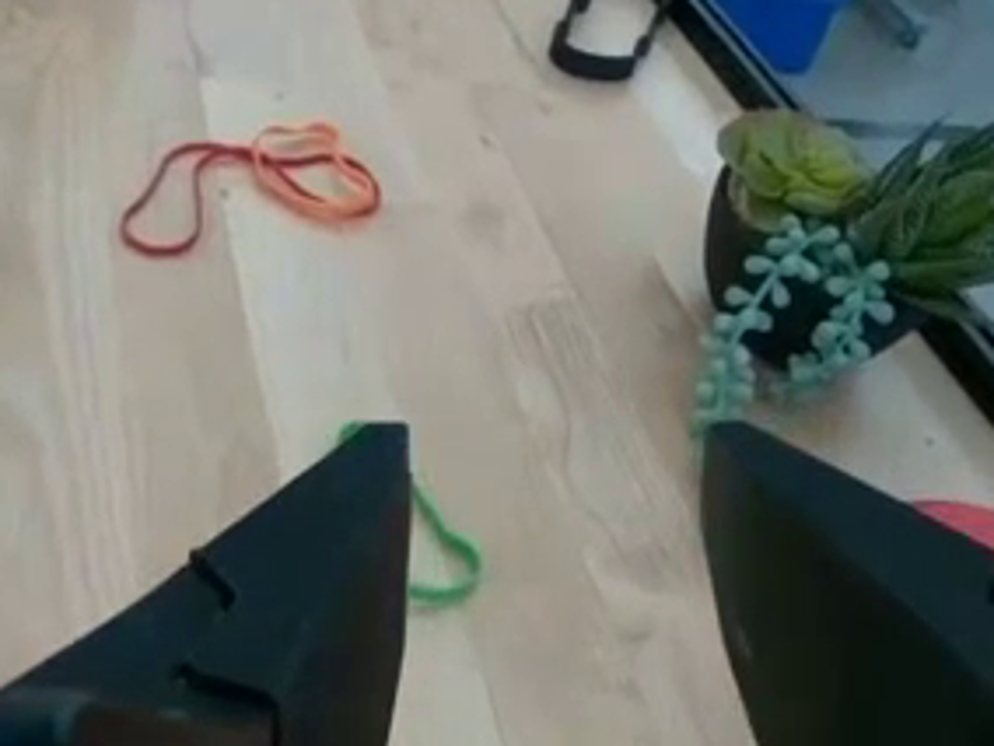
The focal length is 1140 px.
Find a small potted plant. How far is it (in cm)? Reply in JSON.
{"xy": [845, 246], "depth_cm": 41.6}
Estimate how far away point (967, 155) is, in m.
0.411
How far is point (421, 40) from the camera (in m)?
0.605
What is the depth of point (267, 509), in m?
0.084
